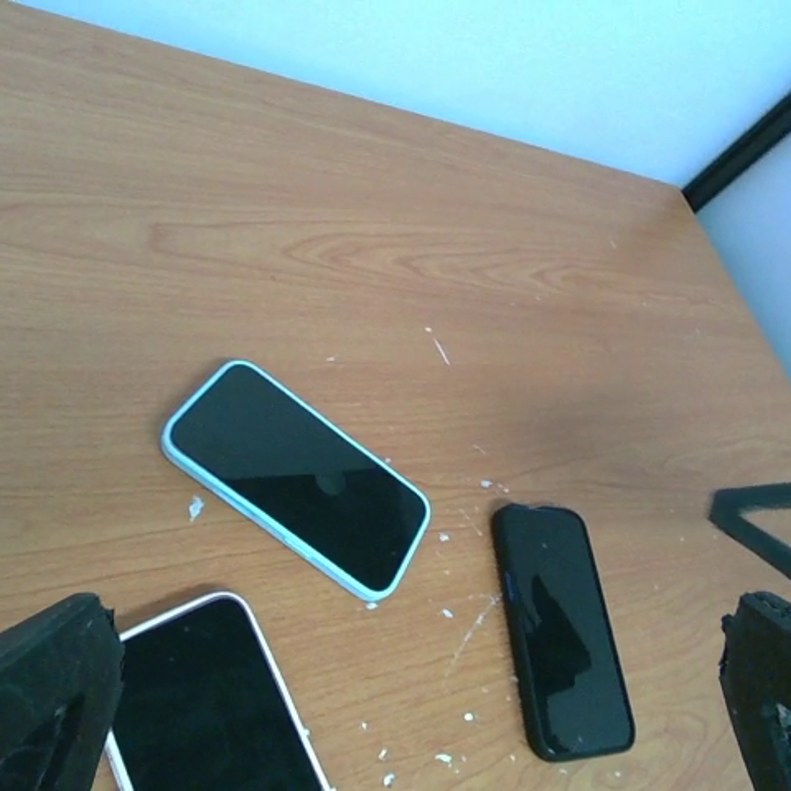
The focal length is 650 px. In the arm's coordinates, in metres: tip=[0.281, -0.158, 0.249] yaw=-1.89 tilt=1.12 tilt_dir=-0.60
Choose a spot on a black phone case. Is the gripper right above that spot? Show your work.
Black phone case: at (524, 676)
Where the gripper would land: (145, 768)
Gap right in the picture ≈ 0.199 m
Gap up in the picture ≈ 0.057 m
Picture right, in the arm's axes = (cos(yaw), sin(yaw)) = (cos(-1.89), sin(-1.89)) = (-0.314, -0.949)
Picture up, in the arm's axes = (-sin(yaw), cos(yaw)) = (0.949, -0.314)
Move = gap right * picture right + gap up * picture up = 0.199 * (-0.314, -0.949) + 0.057 * (0.949, -0.314) = (-0.008, -0.207) m
Target = tip + move = (0.281, -0.158) + (-0.008, -0.207) = (0.273, -0.365) m
Distance to move = sqrt((-0.008)^2 + (-0.207)^2) = 0.207 m
Lined up (within 0.02 m)? 0.207 >= 0.02, so no
